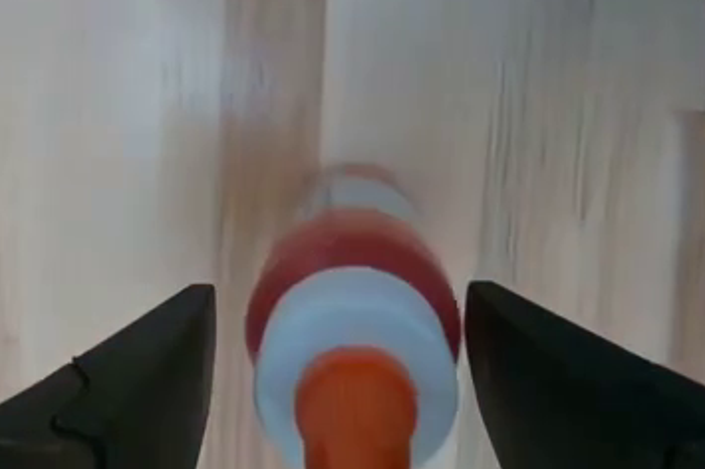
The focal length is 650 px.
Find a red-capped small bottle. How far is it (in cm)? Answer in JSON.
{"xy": [354, 328], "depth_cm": 8.3}
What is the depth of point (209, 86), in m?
0.17
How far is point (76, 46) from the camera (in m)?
0.17
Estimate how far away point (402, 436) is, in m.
0.07
